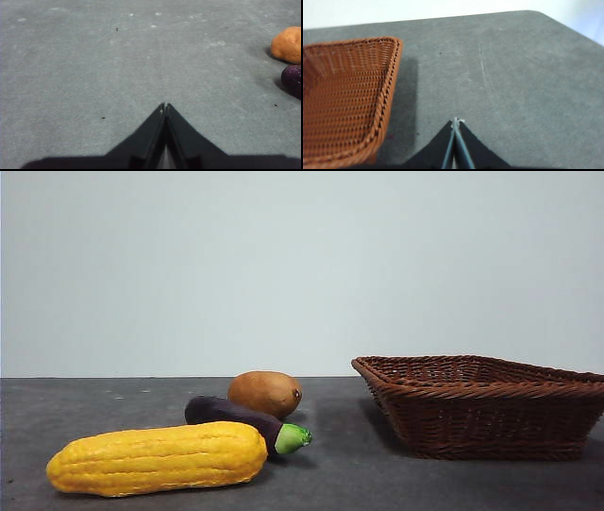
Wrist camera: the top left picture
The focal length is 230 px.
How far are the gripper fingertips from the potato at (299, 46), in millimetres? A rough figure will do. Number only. 305
